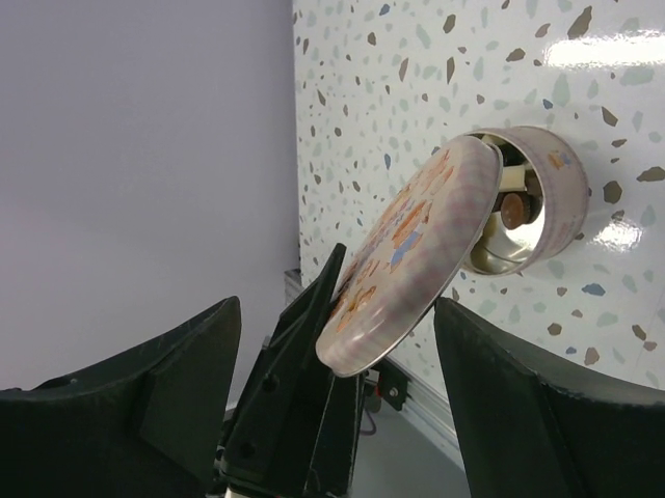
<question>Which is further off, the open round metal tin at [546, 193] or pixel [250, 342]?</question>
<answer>pixel [250, 342]</answer>
